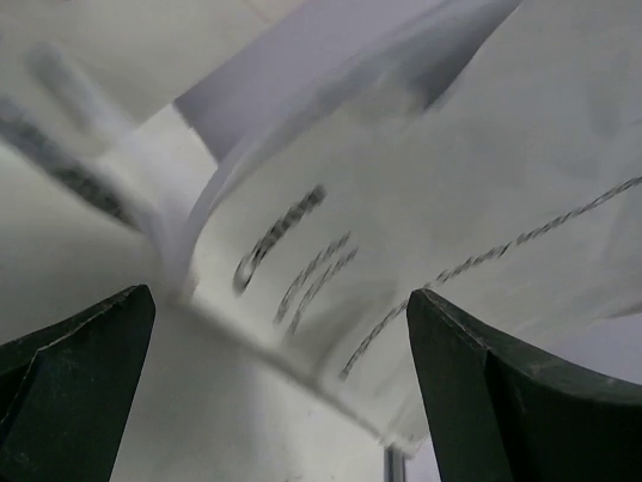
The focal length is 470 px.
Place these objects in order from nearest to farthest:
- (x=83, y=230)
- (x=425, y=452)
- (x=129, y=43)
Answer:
(x=129, y=43) < (x=83, y=230) < (x=425, y=452)

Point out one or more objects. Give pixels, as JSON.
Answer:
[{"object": "printed paper", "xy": [459, 193]}]

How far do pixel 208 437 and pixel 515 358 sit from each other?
24.7 cm

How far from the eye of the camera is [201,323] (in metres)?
0.335

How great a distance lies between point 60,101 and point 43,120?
18 mm

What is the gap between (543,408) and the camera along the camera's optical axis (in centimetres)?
6.8

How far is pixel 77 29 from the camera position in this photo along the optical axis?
21.8 centimetres

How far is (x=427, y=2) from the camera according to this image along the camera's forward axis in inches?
18.70

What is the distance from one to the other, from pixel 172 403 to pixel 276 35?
38.7 cm

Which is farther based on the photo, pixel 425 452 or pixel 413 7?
pixel 425 452

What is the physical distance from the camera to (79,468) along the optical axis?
0.099 meters

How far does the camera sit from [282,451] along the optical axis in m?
0.349

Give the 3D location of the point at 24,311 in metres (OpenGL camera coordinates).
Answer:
(-0.144, -0.034, -0.219)

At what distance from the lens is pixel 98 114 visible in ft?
0.924

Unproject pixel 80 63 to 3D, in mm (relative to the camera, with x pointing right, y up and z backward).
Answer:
(-126, 93, -239)

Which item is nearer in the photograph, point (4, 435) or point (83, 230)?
point (4, 435)

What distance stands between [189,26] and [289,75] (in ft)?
0.893

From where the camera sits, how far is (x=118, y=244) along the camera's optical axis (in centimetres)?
29.9
